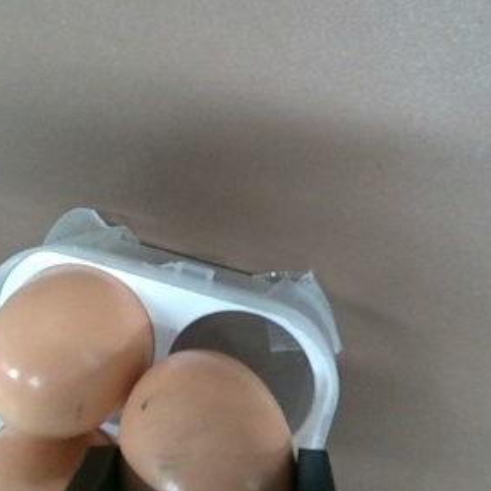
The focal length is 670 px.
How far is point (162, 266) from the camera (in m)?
0.186
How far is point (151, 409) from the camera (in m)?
0.149
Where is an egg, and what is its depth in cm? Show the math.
Position in the image: (69, 344)
Edges: (0, 415), (128, 288)
Span in pixels = √((128 - 0)² + (415 - 288)²) = 180 px
Real span ≈ 4.4 cm
Depth = focal length × real span / span in pixels = 670 × 4.4 / 180 = 16.4 cm
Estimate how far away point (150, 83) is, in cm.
19.8
